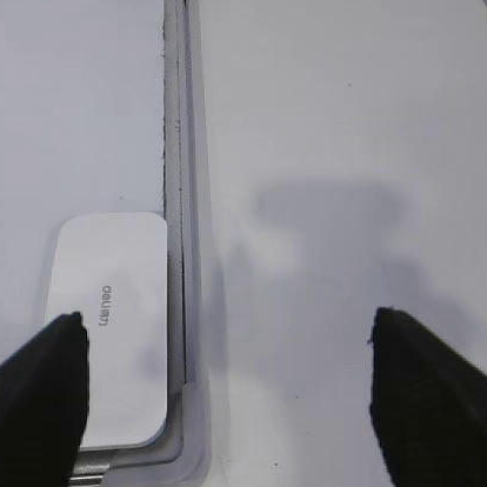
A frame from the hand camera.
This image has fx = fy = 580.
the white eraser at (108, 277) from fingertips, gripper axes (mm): 59 left, then 75 down, then 164 forward
